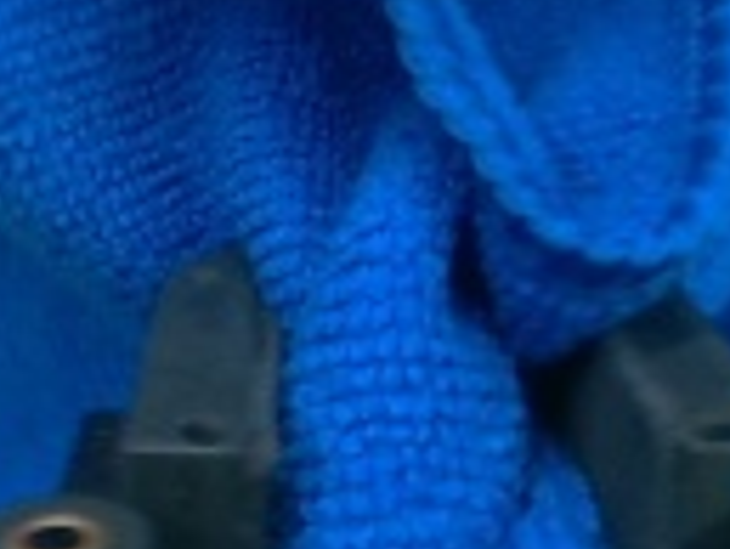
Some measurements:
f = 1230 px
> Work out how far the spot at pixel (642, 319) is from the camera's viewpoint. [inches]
3.7 inches
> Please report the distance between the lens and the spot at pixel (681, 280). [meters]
0.098 meters
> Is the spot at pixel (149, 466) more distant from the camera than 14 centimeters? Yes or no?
no
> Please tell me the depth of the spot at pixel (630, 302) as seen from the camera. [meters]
0.092 meters
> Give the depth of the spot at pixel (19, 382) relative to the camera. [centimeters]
12.7 centimeters
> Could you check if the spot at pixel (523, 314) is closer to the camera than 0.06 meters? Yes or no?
no
